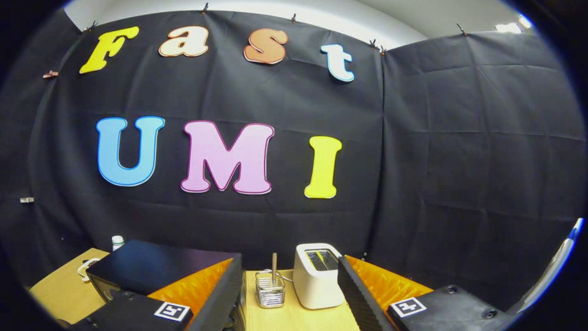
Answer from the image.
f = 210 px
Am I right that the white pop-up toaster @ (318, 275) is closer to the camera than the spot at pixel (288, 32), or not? yes
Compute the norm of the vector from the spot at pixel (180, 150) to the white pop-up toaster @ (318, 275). 72.3 cm
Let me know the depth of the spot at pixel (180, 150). 76.3 cm
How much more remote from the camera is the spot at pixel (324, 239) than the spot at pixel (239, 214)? 13.9 cm
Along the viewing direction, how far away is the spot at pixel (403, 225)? 93.7 cm
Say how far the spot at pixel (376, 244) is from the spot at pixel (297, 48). 130.1 cm
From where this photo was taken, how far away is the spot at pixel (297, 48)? 94.4 cm
